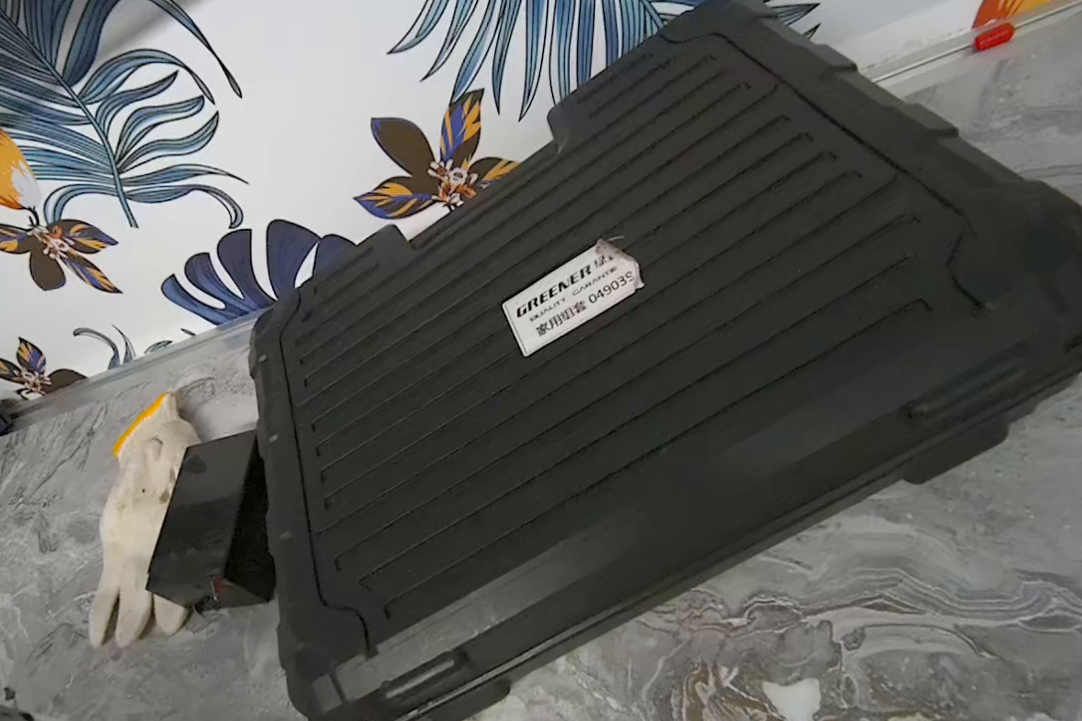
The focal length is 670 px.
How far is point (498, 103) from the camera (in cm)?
46.5
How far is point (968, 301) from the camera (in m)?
0.242
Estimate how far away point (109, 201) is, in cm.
54.9
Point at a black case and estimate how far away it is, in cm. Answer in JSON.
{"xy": [880, 290], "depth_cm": 25.9}
